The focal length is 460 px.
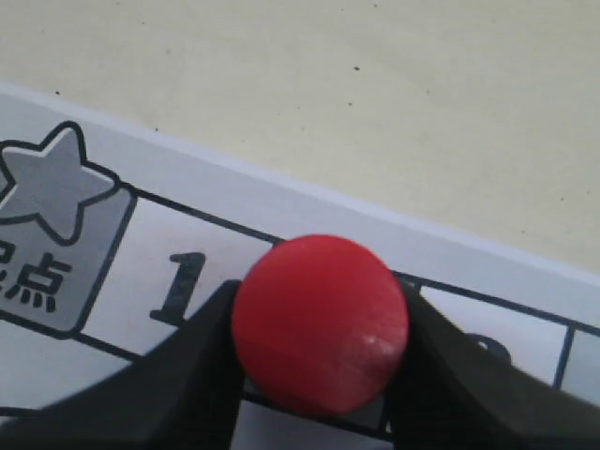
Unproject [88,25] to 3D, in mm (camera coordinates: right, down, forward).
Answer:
(-72, -62, 160)

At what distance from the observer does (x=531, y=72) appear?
0.16 metres

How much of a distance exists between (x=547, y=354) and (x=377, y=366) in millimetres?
80

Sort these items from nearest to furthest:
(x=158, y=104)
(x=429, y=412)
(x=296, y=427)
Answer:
(x=429, y=412)
(x=296, y=427)
(x=158, y=104)

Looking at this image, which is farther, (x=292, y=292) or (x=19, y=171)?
(x=19, y=171)

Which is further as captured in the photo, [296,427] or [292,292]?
[296,427]

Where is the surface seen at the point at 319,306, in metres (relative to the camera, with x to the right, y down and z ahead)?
(0.004, 0.020, 0.094)

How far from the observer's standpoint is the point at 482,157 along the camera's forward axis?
0.509 ft

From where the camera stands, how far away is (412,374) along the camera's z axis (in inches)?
3.53

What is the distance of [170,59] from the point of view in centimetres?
15.9

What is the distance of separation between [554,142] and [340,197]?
7.5 centimetres

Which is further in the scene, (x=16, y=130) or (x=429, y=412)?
(x=16, y=130)

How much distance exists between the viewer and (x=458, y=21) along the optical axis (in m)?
0.17

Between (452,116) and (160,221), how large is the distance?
0.337 ft

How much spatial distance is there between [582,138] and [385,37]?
75mm

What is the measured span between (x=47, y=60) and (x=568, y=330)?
0.19 m

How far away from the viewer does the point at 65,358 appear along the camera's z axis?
137 millimetres

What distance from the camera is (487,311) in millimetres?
144

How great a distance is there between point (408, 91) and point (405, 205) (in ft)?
0.13

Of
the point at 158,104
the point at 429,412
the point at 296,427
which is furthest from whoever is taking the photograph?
the point at 158,104

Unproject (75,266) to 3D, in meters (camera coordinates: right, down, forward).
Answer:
(-0.068, 0.018, 0.143)

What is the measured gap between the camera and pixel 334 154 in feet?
0.50

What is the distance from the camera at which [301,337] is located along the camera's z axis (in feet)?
0.30
